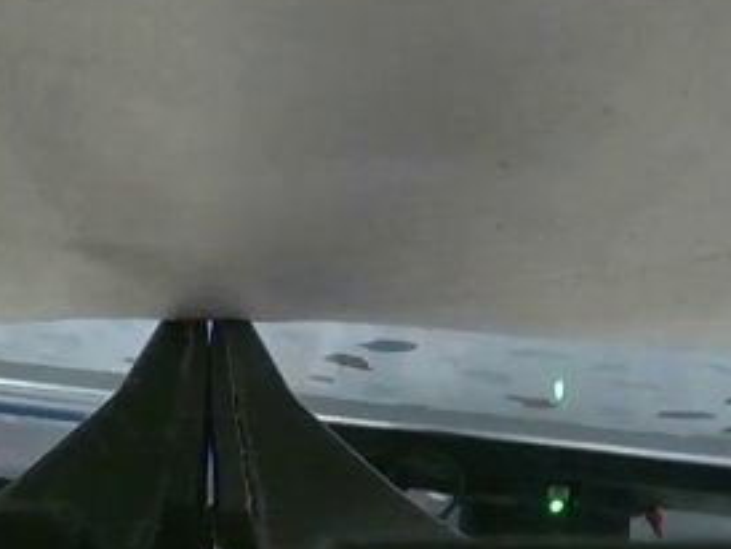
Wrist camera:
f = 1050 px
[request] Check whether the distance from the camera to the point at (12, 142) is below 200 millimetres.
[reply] yes
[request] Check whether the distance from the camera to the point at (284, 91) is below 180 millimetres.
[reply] yes
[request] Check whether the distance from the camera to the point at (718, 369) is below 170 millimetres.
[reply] no
